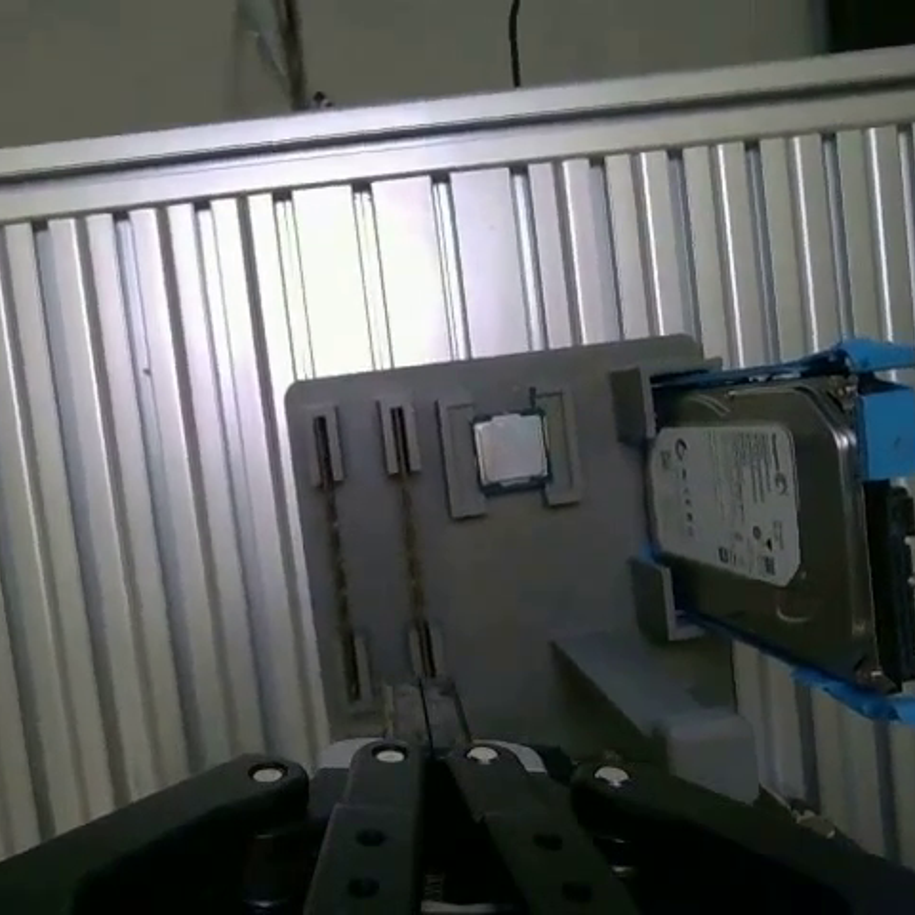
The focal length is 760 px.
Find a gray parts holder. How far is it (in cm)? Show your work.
Pixel: (471, 490)
Edge pixels: (314, 616), (664, 571)
Size in the image = √((664 − 314)² + (616 − 571)²) = 353 px
True size ≈ 16.6 cm
Depth = focal length × true size / size in the image = 760 × 16.6 / 353 = 35.7 cm
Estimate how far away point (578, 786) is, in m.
0.103
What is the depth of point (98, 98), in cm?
110.9
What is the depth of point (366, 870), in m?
0.080
